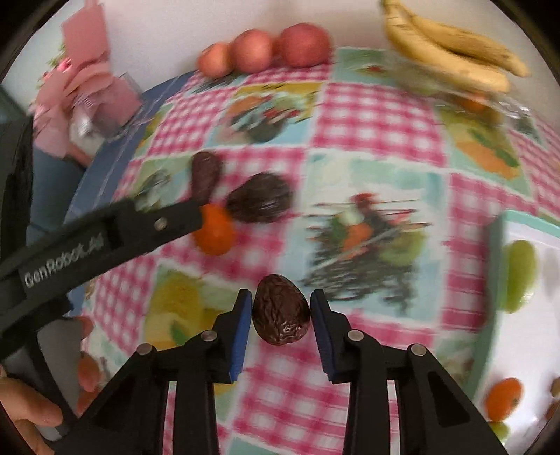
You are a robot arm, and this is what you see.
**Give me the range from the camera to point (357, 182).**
The depth is 0.154 meters.

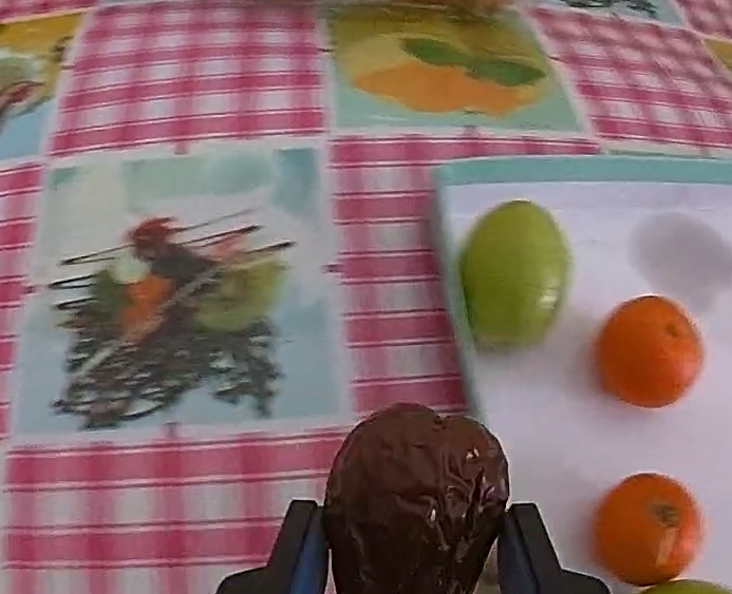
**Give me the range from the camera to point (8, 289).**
The depth is 0.225 meters.

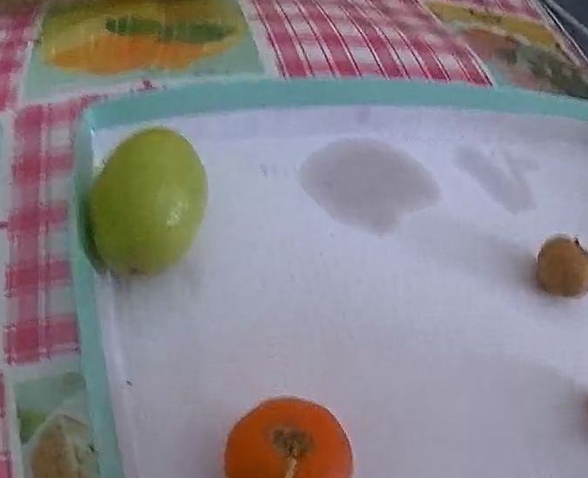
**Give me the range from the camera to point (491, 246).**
The depth is 0.221 meters.

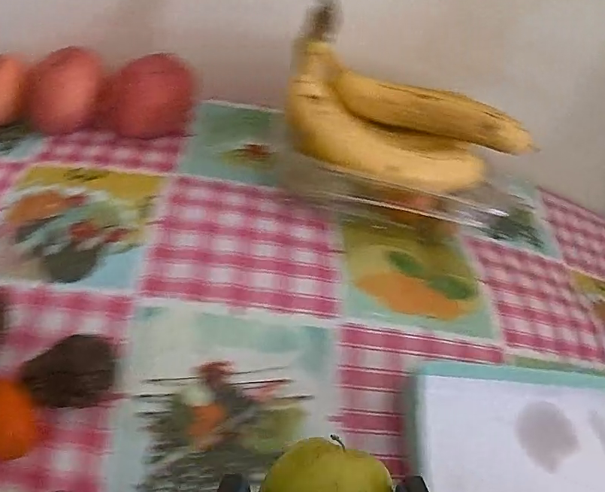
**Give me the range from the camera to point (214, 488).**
The depth is 0.199 meters.

